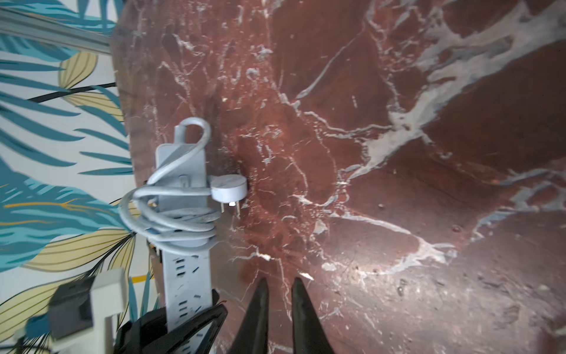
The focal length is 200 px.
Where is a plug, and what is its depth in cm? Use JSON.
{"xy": [229, 188], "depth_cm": 19.5}
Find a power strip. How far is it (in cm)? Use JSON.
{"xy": [186, 273], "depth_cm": 20.2}
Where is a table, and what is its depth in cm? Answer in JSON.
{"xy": [398, 183], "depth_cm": 12.5}
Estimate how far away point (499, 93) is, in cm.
9.3
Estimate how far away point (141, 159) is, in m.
0.43
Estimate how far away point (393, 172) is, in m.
0.13
